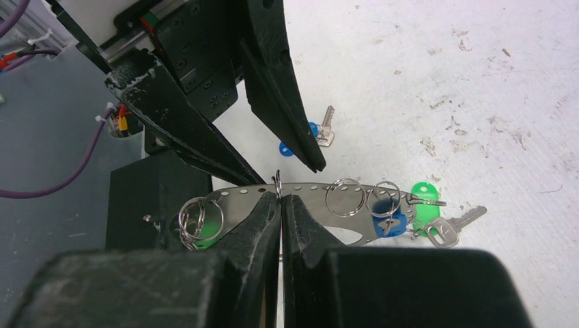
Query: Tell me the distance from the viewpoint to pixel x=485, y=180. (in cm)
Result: 26 centimeters
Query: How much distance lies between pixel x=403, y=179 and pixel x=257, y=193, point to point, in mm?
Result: 173 millimeters
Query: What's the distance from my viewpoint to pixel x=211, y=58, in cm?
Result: 16 centimeters
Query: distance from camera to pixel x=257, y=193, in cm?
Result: 16 centimeters
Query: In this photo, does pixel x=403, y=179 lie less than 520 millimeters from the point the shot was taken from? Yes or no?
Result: Yes
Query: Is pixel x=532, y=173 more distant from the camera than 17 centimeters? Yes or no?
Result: Yes
